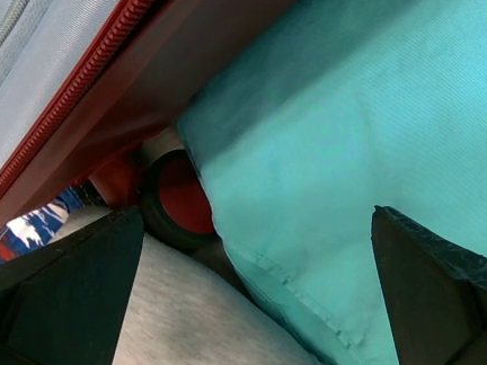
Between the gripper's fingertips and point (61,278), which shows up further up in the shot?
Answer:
the gripper's fingertips
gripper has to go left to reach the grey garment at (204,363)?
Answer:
yes
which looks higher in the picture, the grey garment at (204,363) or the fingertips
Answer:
the fingertips
